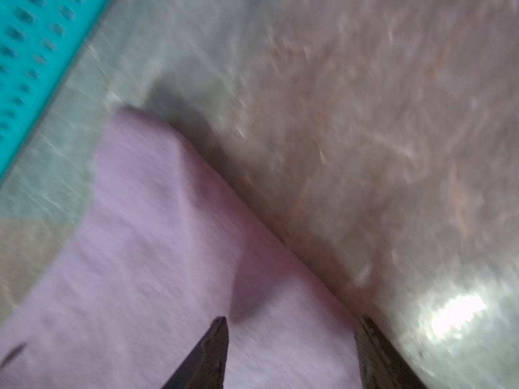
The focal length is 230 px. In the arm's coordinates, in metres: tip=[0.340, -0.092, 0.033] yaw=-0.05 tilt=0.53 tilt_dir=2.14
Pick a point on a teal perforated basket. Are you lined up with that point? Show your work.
Teal perforated basket: pixel (24, 37)
Where the gripper would land: (306, 306)
Offset right in the image ≈ -0.143 m
Offset up in the image ≈ 0.128 m
Image right, in the arm's axes = (cos(yaw), sin(yaw)) = (cos(-0.05), sin(-0.05)) = (0.999, -0.050)
Image up, in the arm's axes = (-sin(yaw), cos(yaw)) = (0.050, 0.999)
Move = offset right × image right + offset up × image up = -0.143 × (0.999, -0.050) + 0.128 × (0.050, 0.999) = (-0.136, 0.135) m
New position = tip + move = (0.340, -0.092) + (-0.136, 0.135) = (0.204, 0.043) m
Distance to move = √((-0.136)² + 0.135²) = 0.192 m
Lined up (within 0.02 m)? 0.192 ≥ 0.02, so no
